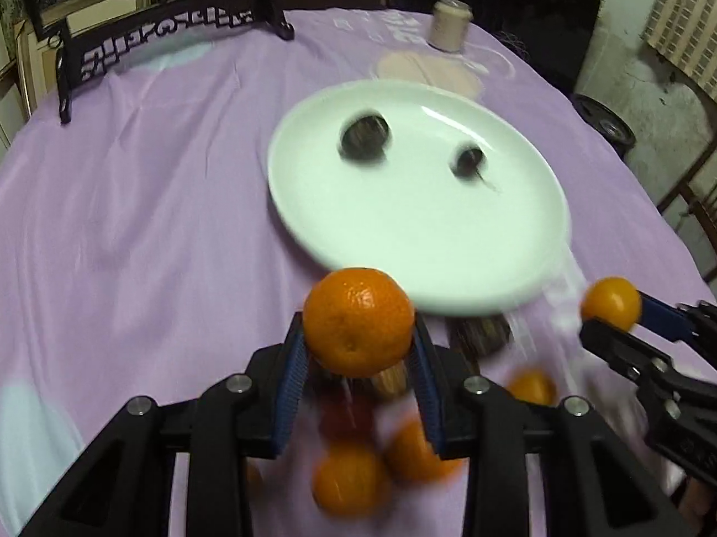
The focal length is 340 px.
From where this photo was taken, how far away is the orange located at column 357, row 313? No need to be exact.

10 cm.

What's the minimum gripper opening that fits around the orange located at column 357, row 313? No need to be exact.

4 cm.

